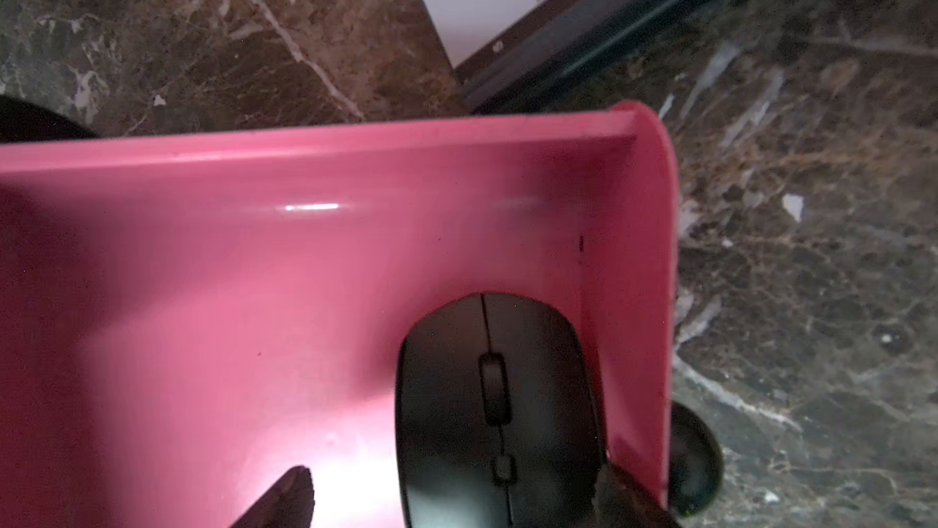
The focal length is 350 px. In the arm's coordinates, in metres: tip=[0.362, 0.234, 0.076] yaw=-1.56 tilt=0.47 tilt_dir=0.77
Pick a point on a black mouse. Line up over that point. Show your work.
Black mouse: at (498, 437)
Going straight down, the gripper lands at: (452, 482)
Error right in the image ≈ 0.012 m
Error up in the image ≈ 0.012 m
Image right, in the arm's axes = (cos(yaw), sin(yaw)) = (cos(-1.56), sin(-1.56)) = (0.011, -1.000)
Image up, in the arm's axes = (-sin(yaw), cos(yaw)) = (1.000, 0.011)
Move = error right × image right + error up × image up = 0.012 × (0.011, -1.000) + 0.012 × (1.000, 0.011) = (0.012, -0.012) m
New position = tip + move = (0.362, 0.234) + (0.012, -0.012) = (0.374, 0.222) m
Length of the move = √(0.012² + (-0.012)²) = 0.017 m
Lined up already (within 0.02 m)? 0.017 < 0.02, so yes
